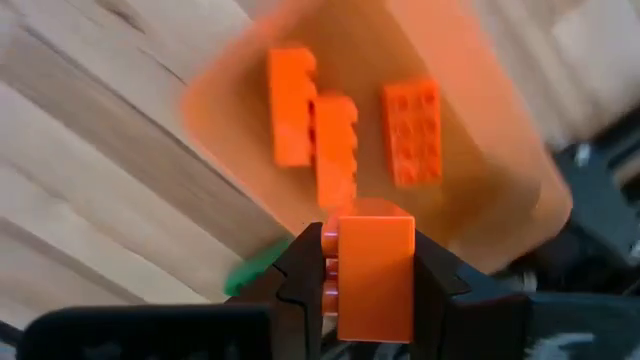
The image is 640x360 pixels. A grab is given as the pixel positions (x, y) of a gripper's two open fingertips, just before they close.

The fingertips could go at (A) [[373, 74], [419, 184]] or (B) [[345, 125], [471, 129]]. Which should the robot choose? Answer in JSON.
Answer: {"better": "A", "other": "blocked"}

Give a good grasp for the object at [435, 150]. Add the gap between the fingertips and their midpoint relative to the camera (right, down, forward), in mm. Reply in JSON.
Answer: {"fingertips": [[367, 137], [447, 121]], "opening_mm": 54, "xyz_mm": [54, -34, 214]}

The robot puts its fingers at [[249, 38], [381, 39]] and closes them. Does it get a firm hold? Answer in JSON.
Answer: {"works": false, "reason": "off_balance"}

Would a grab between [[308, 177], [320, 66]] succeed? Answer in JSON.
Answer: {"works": false, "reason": "too_narrow"}

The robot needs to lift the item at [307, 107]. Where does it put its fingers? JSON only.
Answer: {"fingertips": [[259, 128], [370, 124]]}

